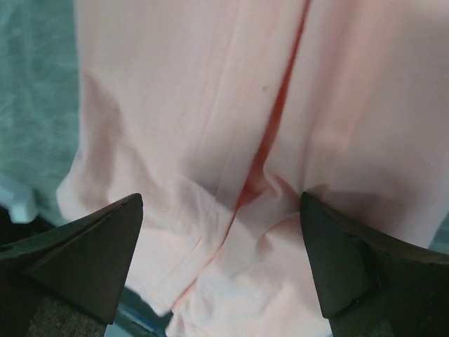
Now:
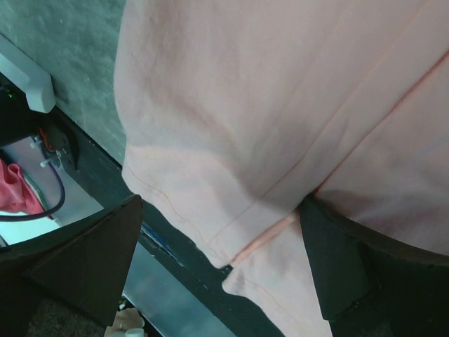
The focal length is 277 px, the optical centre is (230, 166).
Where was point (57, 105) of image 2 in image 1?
[39, 215]
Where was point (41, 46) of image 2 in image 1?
[23, 166]
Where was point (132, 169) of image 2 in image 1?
hidden
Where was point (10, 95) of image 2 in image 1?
out of view
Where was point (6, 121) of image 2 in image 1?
out of view
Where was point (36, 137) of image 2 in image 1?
hidden
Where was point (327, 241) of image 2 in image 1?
on the gripper
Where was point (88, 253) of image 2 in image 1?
on the gripper
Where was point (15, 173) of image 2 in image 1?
out of view
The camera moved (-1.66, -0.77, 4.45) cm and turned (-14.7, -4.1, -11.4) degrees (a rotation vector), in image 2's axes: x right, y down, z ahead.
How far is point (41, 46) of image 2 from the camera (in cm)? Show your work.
Same point in image 1: (23, 166)
Lens distortion: small
Corrected for the turn = (23, 166) rotated by (14.7, 4.1, 11.4) degrees = (54, 56)
Disparity in x = 54 - 41 = 13 px
Pixels from centre = 54 - 230 = -176 px
Depth = (focal length × move right - pixels from centre × move ahead) / disparity = (277 × (-1.66) - (-176) × 4.45) / 13 = (-459.82 - (-783.2)) / 13 = 323.38 / 13 = 24.9 cm
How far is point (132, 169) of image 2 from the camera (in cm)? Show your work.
Same point in image 1: hidden, so can't triangulate
Estimated depth ≈ 22.4 cm
